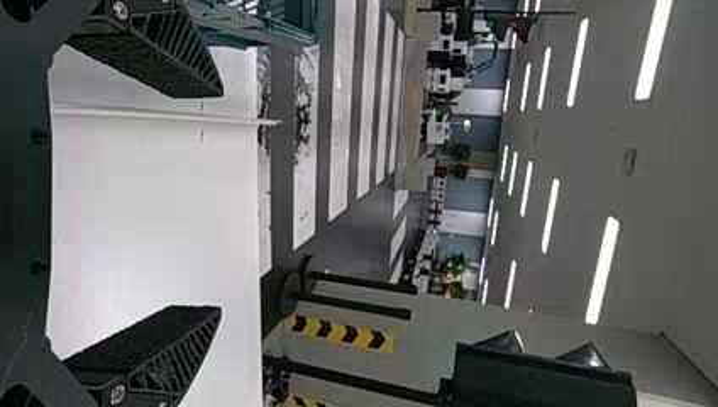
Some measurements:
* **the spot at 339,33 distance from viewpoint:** 3.1 meters
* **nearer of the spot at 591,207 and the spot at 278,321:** the spot at 278,321
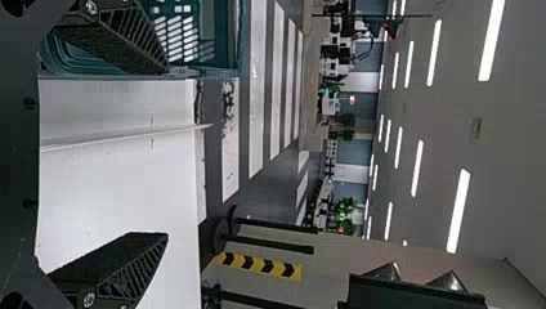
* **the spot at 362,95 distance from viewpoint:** 13.3 meters
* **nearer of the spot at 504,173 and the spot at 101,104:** the spot at 101,104
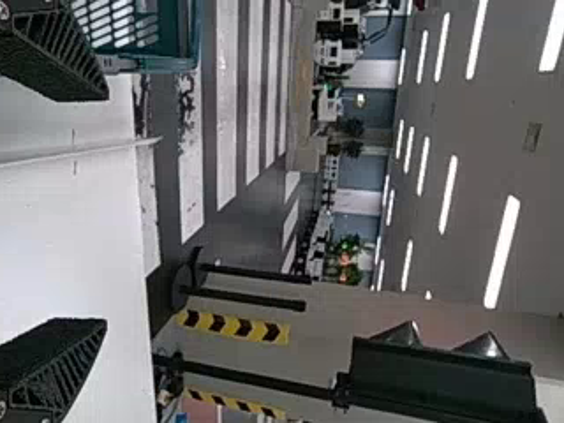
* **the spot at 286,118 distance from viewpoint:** 6.3 meters
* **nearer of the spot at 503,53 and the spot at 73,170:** the spot at 73,170
